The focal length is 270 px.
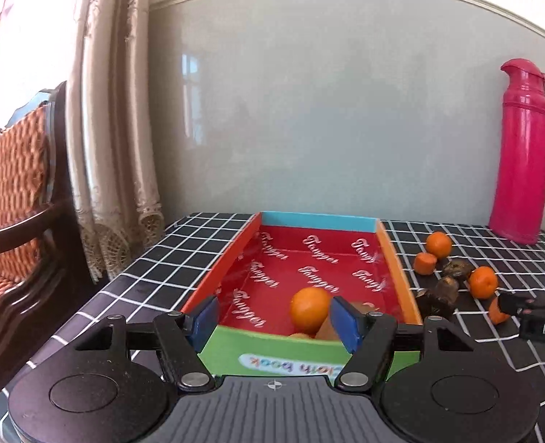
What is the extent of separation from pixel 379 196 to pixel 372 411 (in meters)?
0.53

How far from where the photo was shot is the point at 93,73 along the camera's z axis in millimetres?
400

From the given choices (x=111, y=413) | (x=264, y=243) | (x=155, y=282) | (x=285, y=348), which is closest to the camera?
(x=111, y=413)

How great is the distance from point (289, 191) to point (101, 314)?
0.43 metres

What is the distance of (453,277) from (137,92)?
643 millimetres

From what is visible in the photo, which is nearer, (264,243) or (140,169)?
(264,243)

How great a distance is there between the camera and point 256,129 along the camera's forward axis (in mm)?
541

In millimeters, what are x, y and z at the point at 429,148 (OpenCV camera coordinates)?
(321, -153, 476)

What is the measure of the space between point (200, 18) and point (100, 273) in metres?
0.63

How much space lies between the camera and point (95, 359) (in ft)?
0.19

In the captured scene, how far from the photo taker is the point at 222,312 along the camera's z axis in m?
0.25

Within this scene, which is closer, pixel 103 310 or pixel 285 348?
pixel 285 348

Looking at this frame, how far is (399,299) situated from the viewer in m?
0.21

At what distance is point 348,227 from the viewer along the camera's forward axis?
1.176 feet

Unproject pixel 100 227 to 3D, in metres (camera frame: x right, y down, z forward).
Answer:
(-0.364, 0.008, 0.493)

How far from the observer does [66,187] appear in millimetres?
534

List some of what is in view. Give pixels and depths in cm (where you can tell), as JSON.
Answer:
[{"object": "tangerine", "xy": [309, 309], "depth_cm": 21.9}, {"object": "colourful cardboard box", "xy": [238, 247], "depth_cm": 29.5}, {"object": "curtain", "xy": [108, 130], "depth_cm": 46.6}, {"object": "wooden chair", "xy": [21, 203]}]

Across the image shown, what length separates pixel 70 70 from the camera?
1.288 ft
